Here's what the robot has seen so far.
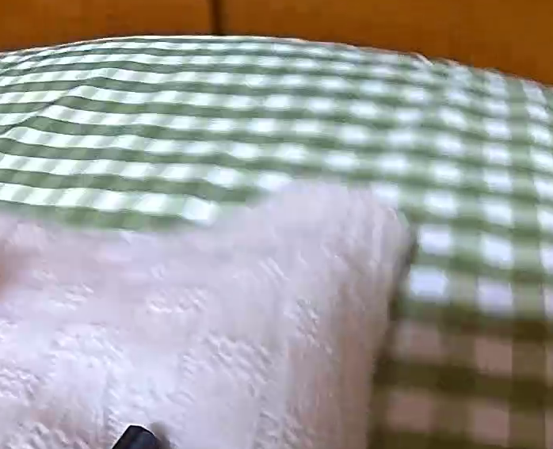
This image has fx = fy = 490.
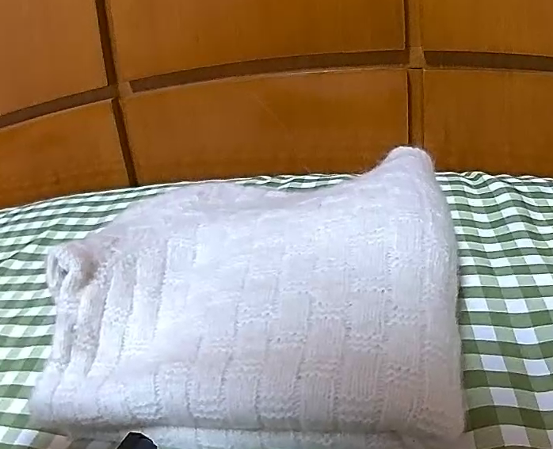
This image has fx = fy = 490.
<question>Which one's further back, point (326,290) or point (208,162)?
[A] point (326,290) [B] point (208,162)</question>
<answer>[B] point (208,162)</answer>
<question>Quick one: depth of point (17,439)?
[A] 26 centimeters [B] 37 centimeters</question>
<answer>[A] 26 centimeters</answer>
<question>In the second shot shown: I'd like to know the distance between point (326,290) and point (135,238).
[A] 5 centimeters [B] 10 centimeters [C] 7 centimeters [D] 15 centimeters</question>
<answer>[D] 15 centimeters</answer>
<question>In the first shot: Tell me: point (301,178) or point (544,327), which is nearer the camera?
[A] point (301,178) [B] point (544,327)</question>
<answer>[B] point (544,327)</answer>
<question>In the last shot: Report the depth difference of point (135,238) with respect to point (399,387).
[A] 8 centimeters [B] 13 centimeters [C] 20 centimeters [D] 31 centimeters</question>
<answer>[B] 13 centimeters</answer>
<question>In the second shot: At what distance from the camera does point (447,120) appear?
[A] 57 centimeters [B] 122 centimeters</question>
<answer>[A] 57 centimeters</answer>
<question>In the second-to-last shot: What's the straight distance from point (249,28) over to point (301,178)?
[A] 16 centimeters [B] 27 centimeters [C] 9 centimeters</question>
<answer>[B] 27 centimeters</answer>
